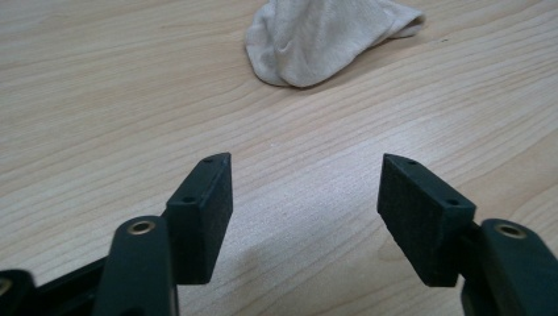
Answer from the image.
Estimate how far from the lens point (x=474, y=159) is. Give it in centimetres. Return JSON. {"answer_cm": 14.8}
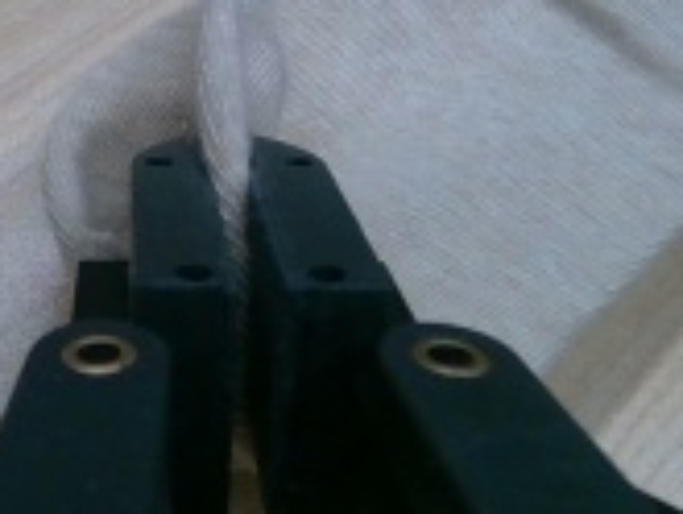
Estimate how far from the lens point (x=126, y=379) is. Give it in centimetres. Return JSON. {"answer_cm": 6.8}
